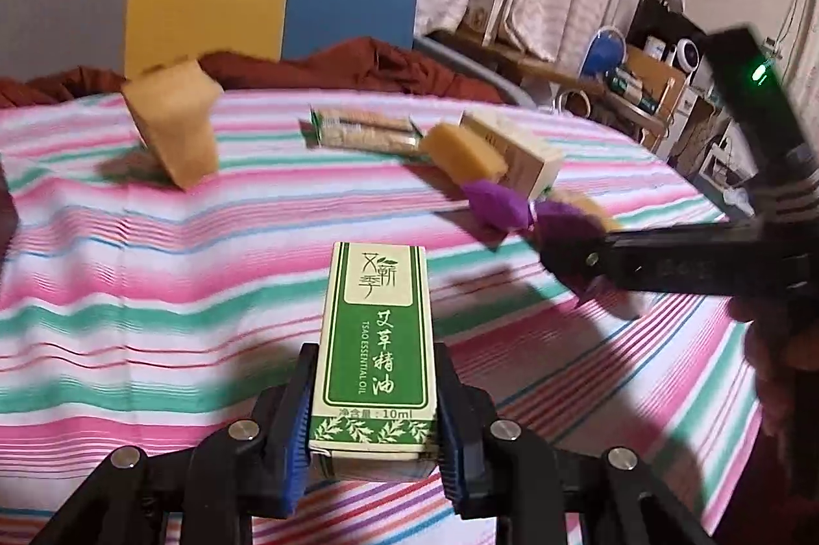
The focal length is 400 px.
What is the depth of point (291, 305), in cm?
19.8
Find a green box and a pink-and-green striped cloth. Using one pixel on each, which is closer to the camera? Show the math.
Green box: at (372, 419), depth ≈ 9.2 cm
Pink-and-green striped cloth: at (148, 308), depth ≈ 17.4 cm
Comparison: 9.2 < 17.4
Answer: green box
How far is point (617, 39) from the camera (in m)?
1.635
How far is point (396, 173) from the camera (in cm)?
33.3
